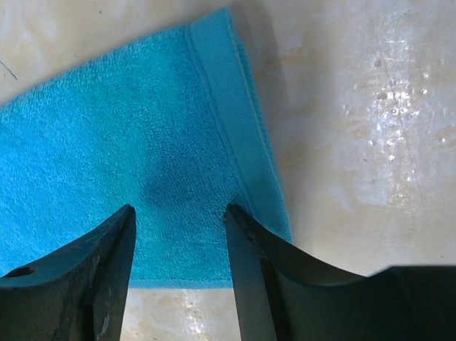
**Compute the lateral displacement of the blue towel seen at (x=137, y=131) from the center of the fingertips. I need it in inches.**
Left: 0.8 inches

**Along the direction of approach, how far does the blue towel lie ahead of the tips? I need it in inches.**
1.1 inches

